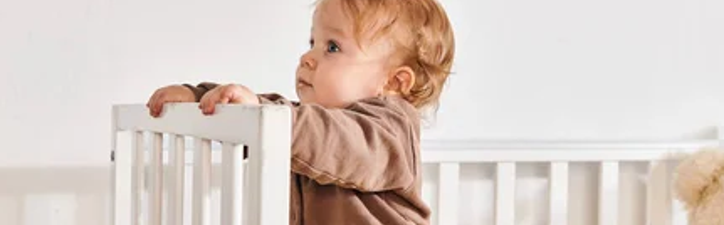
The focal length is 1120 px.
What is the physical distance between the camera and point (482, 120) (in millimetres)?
1613

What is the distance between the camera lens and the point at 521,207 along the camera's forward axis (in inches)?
64.9

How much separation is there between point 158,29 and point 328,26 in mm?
370

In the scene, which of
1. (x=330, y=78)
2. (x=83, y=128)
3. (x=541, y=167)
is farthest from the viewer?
(x=541, y=167)

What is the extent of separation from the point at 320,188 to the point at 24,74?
20.1 inches

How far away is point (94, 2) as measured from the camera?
4.54 ft

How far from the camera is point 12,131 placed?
1356 millimetres

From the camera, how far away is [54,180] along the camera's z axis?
4.54 feet

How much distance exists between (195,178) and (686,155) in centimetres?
90

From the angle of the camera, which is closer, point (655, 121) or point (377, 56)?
point (377, 56)

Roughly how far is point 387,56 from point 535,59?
0.57 m

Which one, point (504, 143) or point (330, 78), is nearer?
point (330, 78)

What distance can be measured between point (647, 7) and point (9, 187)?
3.19ft

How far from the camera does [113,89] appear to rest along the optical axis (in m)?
1.40

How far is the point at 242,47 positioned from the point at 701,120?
2.49 feet

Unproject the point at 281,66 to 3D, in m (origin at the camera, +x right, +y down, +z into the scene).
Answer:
(-0.11, -0.06, 1.49)

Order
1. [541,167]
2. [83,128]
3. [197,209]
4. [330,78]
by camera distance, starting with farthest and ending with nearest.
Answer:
[541,167], [83,128], [330,78], [197,209]

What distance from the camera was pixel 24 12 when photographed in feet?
4.45

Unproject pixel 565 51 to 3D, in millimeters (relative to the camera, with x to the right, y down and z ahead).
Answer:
(303, -91, 1669)

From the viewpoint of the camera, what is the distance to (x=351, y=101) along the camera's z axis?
1111mm

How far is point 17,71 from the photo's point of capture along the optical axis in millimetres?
1354

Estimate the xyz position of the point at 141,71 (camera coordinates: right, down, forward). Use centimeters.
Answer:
(-28, -5, 141)

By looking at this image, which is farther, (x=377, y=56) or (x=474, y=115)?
(x=474, y=115)
